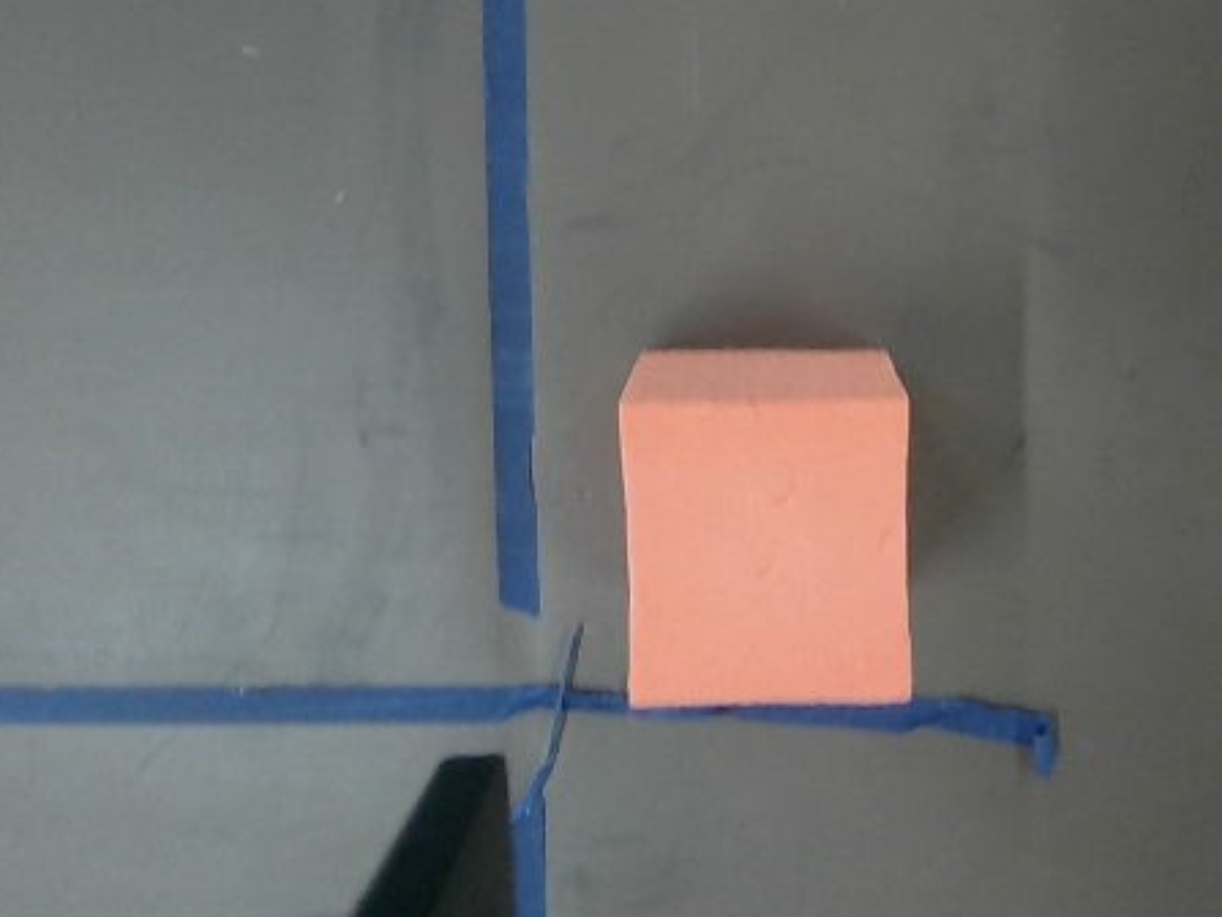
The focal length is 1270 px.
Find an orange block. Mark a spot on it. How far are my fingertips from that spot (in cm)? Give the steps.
Where the fingertips would meet: pixel (888, 777), depth ≈ 16.0 cm
Orange block: pixel (767, 454), depth ≈ 24.8 cm
Forward = object depth - fingertip depth = 24.8 - 16.0 = 8.8 cm
Right of the fingertips ≈ -1.7 cm
Down from the fingertips ≈ -3.2 cm
Distance = sqrt(forward^2 + right^2 + down^2) = sqrt(8.8^2 + (-1.7)^2 + (-3.2)^2) = 9.5 cm
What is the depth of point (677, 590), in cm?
25.2
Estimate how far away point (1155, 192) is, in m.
0.301
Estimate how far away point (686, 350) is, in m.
0.304
